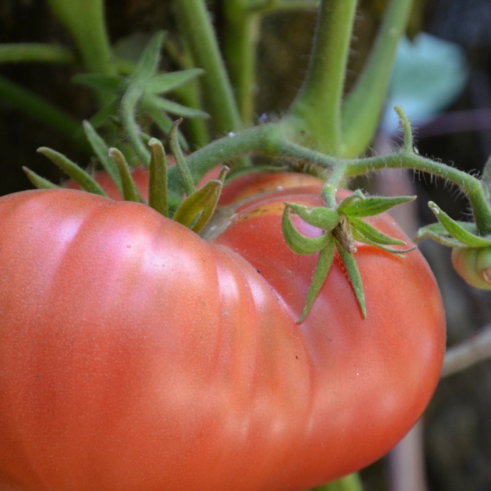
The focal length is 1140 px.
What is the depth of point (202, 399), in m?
0.209
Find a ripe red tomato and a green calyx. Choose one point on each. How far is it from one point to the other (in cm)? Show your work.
Ripe red tomato: at (156, 355), depth ≈ 20.6 cm
Green calyx: at (158, 179), depth ≈ 22.4 cm
Difference in the image plane ≈ 3.4 cm
Depth difference = 22.4 − 20.6 = 1.8 cm
Straight-line distance = √(difference in the image plane² + depth difference²) = √(3.4² + 1.8²) = 3.8 cm
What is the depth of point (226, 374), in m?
0.211
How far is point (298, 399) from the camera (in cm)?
21.8
